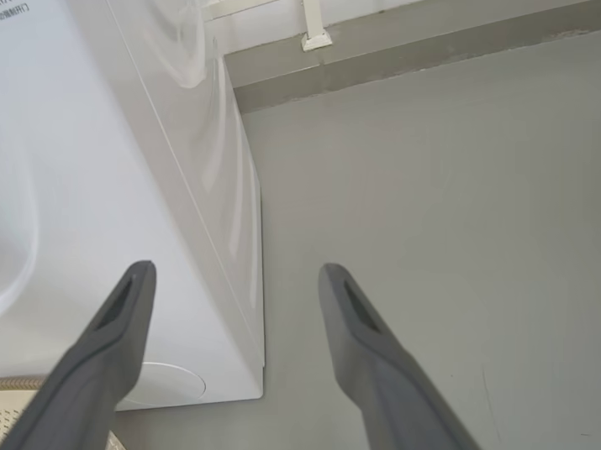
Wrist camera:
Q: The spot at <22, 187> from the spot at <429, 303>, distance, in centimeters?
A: 45.5 centimeters
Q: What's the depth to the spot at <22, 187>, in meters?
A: 0.245 meters
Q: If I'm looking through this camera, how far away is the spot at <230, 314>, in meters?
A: 0.370 meters
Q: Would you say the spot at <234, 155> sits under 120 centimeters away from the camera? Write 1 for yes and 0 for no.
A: 1
